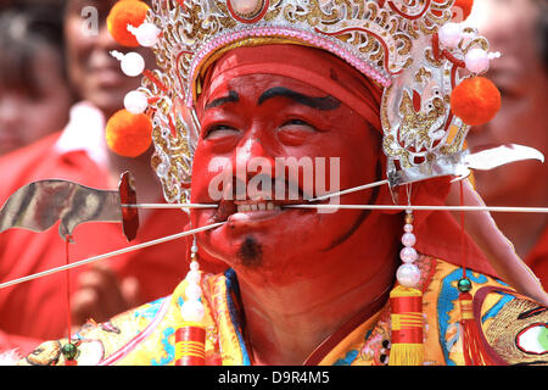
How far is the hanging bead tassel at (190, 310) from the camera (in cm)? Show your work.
Edges: (193, 238), (193, 365)
Actual size: about 31.5 cm
Apparent size = 365 - 238 = 127 px
Focal length: about 2070 px
Depth = focal length * actual size / apparent size = 2070 * 31.5 / 127 = 513.4 cm
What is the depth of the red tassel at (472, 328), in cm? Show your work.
Edges: (464, 292), (478, 365)
Actual size: about 17.2 cm
Apparent size = sqrt((478 - 464)^2 + (365 - 292)^2) = 74 px
Depth = focal length * actual size / apparent size = 2070 * 17.2 / 74 = 481.1 cm
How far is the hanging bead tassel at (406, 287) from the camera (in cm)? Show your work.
Edges: (406, 211), (406, 365)
Actual size: about 36.0 cm
Apparent size = 365 - 211 = 154 px
Depth = focal length * actual size / apparent size = 2070 * 36.0 / 154 = 483.9 cm
